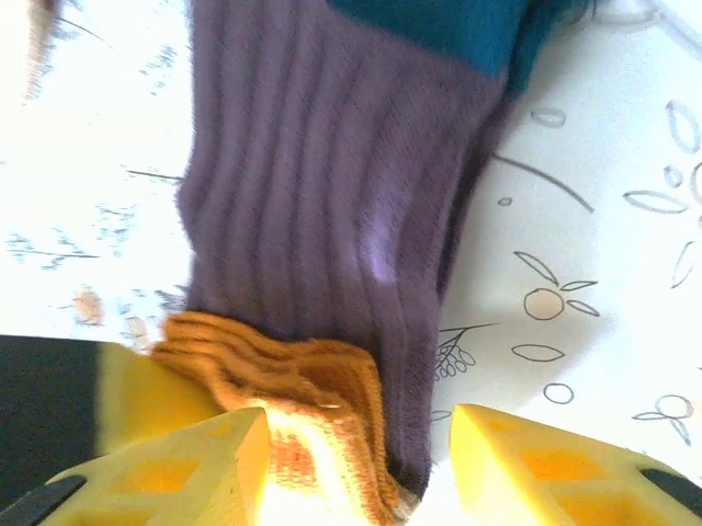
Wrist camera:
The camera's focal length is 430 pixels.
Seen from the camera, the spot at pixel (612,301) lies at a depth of 9.4 centimeters.
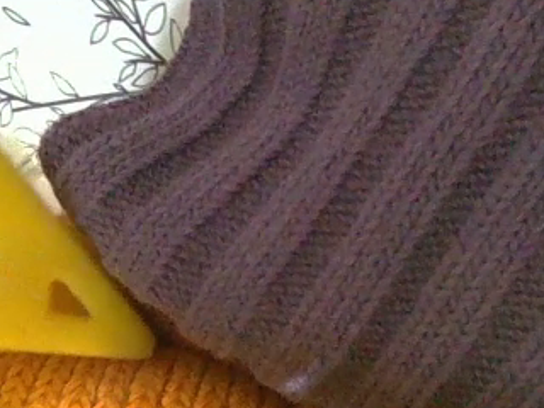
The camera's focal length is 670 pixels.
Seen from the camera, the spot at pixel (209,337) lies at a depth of 7.5 centimeters.
